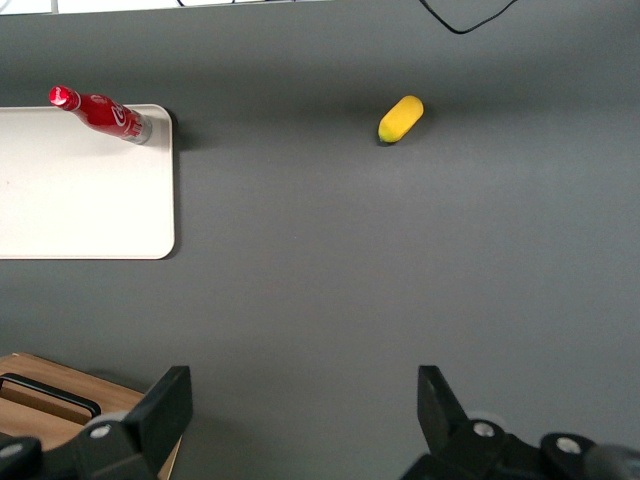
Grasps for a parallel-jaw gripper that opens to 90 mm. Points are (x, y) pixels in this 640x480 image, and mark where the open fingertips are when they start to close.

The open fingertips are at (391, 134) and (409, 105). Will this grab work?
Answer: No

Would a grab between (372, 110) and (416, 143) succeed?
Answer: Yes

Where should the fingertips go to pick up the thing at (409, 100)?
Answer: [[385, 108], [413, 134]]

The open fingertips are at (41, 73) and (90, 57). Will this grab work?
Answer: No

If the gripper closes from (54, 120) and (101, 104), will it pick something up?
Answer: Yes

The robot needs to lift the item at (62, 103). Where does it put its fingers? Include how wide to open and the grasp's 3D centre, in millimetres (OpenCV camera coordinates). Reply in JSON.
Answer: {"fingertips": [[75, 123], [88, 89]], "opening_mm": 49, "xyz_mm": [-324, -179, 509]}

